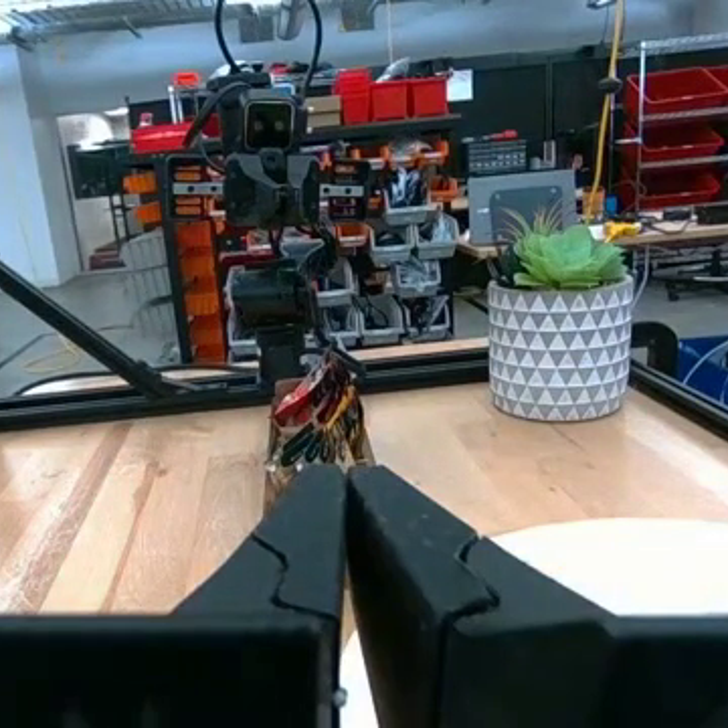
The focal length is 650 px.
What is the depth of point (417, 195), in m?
2.171
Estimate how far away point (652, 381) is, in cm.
64.5
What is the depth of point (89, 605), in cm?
41.2
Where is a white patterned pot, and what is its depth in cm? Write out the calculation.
Position in the image: (561, 330)
Edge pixels: (560, 291), (563, 419)
Size in pixels = sqrt((563 - 560)^2 + (419 - 291)^2) = 128 px
Physical size: about 11.9 cm
Depth = focal length * physical size / size in pixels = 650 * 11.9 / 128 = 60.4 cm
